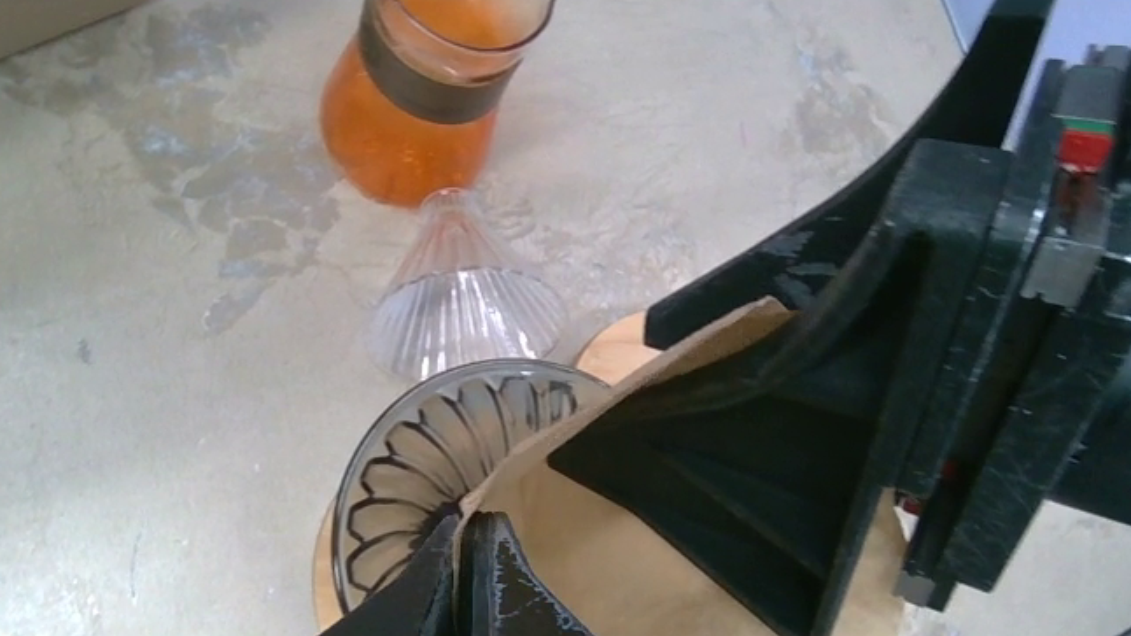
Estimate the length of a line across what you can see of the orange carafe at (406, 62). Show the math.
Physical size ≈ 6.7 cm
Edges: (351, 40), (497, 99)
Apparent size = sqrt((497 - 351)^2 + (99 - 40)^2) = 157 px
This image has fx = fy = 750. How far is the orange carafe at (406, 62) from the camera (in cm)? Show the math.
Depth = focal length * physical size / apparent size = 750 * 6.7 / 157 = 32.0 cm
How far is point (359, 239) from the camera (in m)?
0.387
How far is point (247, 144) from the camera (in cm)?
37.5
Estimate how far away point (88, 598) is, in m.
0.321
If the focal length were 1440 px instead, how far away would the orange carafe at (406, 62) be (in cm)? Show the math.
Depth = focal length * physical size / apparent size = 1440 * 6.7 / 157 = 61.5 cm
